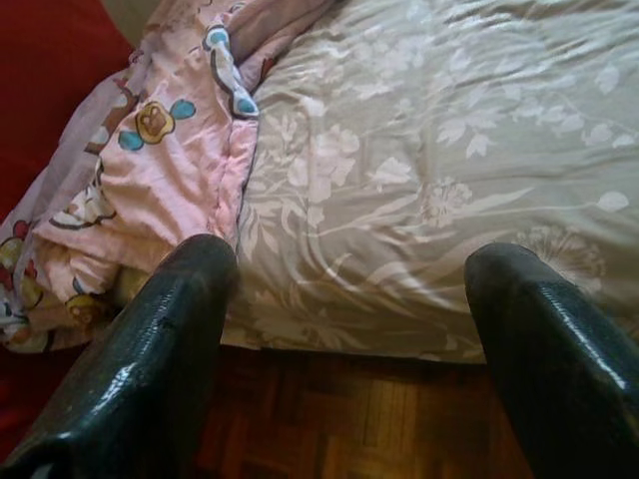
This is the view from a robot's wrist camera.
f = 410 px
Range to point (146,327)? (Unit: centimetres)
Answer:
6.2
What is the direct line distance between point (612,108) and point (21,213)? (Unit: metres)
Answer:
0.954
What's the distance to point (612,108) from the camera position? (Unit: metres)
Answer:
0.388
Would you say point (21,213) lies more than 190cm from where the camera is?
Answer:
no
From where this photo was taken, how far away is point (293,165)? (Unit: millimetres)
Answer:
560
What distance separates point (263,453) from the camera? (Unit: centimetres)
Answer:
84.6
